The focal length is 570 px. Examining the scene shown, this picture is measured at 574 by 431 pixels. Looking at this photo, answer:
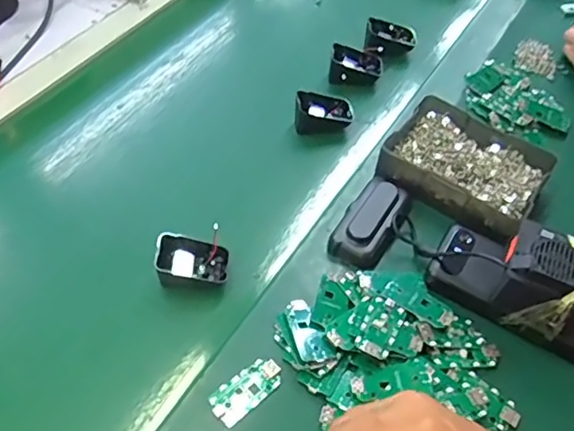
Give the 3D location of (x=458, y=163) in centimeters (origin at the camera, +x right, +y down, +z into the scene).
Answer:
(19.1, -5.8, 64.1)

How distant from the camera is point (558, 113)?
2.342ft

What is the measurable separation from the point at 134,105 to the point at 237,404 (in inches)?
16.44

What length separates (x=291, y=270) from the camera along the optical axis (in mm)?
551

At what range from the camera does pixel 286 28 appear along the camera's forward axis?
0.901m

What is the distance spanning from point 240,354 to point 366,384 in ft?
0.370

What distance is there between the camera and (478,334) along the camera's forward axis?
1.708 ft

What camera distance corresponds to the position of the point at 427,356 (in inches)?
19.30

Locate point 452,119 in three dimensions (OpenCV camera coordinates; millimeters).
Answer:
(187, -109, 651)

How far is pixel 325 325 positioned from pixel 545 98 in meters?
0.449

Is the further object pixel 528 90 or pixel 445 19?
pixel 445 19

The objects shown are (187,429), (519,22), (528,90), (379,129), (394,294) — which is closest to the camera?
(187,429)

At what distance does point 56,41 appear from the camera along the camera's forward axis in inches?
31.63

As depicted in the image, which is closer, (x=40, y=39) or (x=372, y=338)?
(x=372, y=338)

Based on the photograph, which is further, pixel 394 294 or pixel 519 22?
pixel 519 22

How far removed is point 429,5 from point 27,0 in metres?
0.651

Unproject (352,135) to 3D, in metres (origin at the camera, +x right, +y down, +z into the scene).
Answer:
(0.079, -0.097, 0.692)

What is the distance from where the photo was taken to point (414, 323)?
50.6 cm

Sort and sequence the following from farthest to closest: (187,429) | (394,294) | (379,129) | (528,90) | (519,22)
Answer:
(519,22), (528,90), (379,129), (394,294), (187,429)

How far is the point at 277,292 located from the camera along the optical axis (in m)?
0.534

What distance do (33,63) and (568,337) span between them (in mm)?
729

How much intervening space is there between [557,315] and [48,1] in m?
0.808

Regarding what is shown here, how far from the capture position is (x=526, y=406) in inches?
19.15
